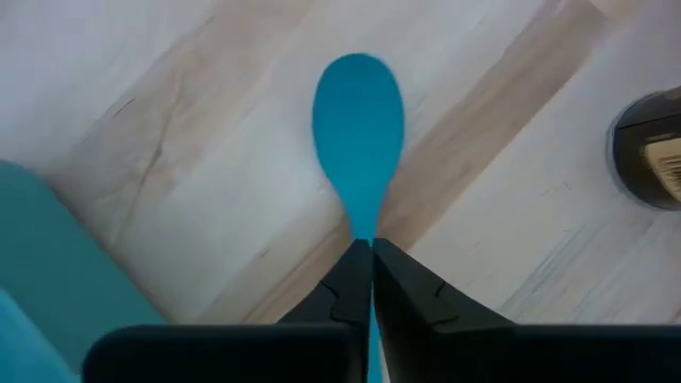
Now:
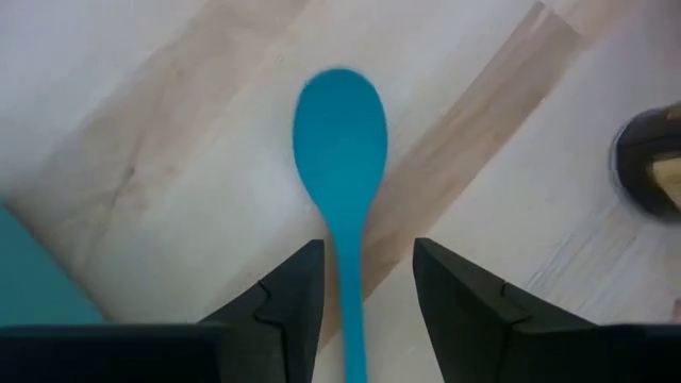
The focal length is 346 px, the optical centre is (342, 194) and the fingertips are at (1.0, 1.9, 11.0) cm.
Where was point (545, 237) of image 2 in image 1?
[552, 226]
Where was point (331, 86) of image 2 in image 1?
[350, 70]
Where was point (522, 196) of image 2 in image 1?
[534, 183]
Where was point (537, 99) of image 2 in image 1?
[558, 83]
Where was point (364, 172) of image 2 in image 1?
[382, 156]
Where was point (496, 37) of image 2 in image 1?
[518, 19]
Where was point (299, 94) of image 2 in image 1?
[319, 79]
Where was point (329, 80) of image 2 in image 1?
[348, 64]
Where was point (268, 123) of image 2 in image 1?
[289, 108]
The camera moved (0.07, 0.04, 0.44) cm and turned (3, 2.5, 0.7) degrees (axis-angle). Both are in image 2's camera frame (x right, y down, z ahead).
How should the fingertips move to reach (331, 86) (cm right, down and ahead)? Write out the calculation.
Same point in image 1: (350, 70)
Lens distortion: small
Without the rotation = (350, 70) rotated by (-3, -2.5, -0.7) degrees = (334, 90)
Parallax in y = 90 - 86 = 4 px, too small to triangulate
Depth ≈ 12.6 cm
Right of the camera = (x - centre x) * depth / focal length = (331 - 342) * 12.6 / 346 = -0.4 cm
Down from the camera = (y - centre y) * depth / focal length = (86 - 194) * 12.6 / 346 = -3.9 cm
From the fingertips = (right, down, depth) - fingertips = (-0.4, -3.9, 12.6) - (1.0, 1.9, 11.0) = (-1.4, -5.8, 1.6) cm
Between the fingers? no
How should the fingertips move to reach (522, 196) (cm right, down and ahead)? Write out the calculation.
Same point in image 1: (534, 183)
Lens distortion: small
Without the rotation = (534, 183) rotated by (-3, -2.5, -0.7) degrees = (515, 199)
Parallax in x = 515 - 522 = -7 px, too small to triangulate
Depth ≈ 14.1 cm
Right of the camera = (x - centre x) * depth / focal length = (522 - 342) * 14.1 / 346 = 7.3 cm
Down from the camera = (y - centre y) * depth / focal length = (196 - 194) * 14.1 / 346 = 0.1 cm
From the fingertips = (right, down, depth) - fingertips = (7.3, 0.1, 14.1) - (1.0, 1.9, 11.0) = (6.3, -1.8, 3.1) cm
Between the fingers? no
